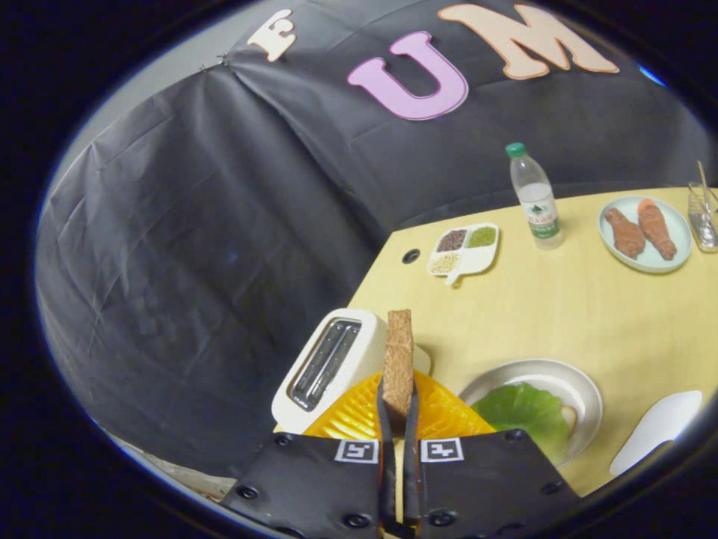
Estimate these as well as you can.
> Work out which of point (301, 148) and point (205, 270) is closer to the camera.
point (205, 270)
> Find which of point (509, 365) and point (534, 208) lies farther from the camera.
point (534, 208)
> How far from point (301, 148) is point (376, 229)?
44.9 cm
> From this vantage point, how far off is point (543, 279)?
32.3 cm
